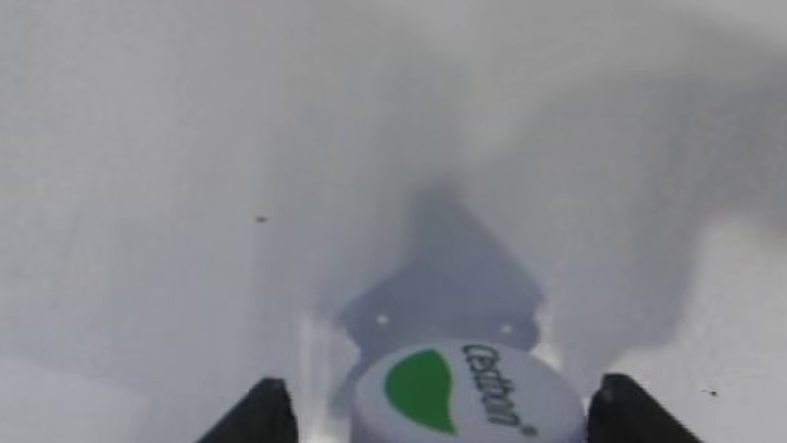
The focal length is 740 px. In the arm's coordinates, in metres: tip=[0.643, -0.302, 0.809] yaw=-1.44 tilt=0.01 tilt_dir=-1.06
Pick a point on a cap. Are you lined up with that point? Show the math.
Cap: at (466, 428)
Where the gripper would land: (437, 397)
Offset right in the image ≈ 0.003 m
Offset up in the image ≈ 0.014 m (measured parallel to the ground, though from here the point appears below the landing spot)
Image right, in the arm's axes = (cos(yaw), sin(yaw)) = (cos(-1.44), sin(-1.44)) = (0.130, -0.991)
Image up, in the arm's axes = (-sin(yaw), cos(yaw)) = (0.991, 0.130)
Move = offset right · image right + offset up · image up = 0.003 · (0.130, -0.991) + 0.014 · (0.991, 0.130) = (0.014, -0.001) m
Target = tip + move = (0.643, -0.302) + (0.014, -0.001) = (0.657, -0.303) m
Distance to move = √(0.014² + (-0.001)²) = 0.014 m
Lined up (within 0.02 m)? 0.014 < 0.02, so yes
